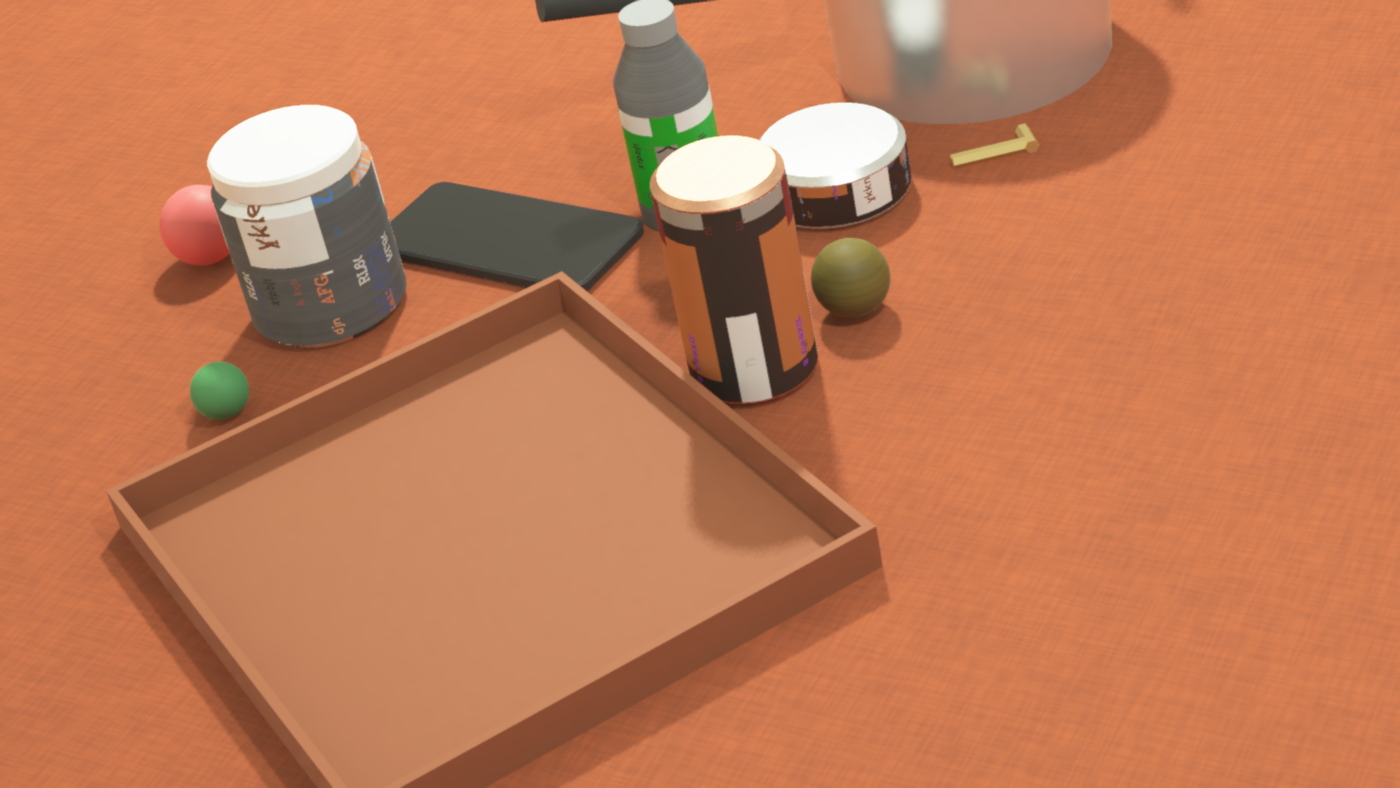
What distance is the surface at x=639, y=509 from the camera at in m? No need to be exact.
1.2 m
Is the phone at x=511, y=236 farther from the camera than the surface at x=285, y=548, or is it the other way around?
the phone at x=511, y=236
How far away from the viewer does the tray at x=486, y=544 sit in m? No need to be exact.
1.2 m
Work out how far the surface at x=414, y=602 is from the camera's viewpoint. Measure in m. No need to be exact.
1.2 m
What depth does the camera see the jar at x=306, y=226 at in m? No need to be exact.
1.3 m
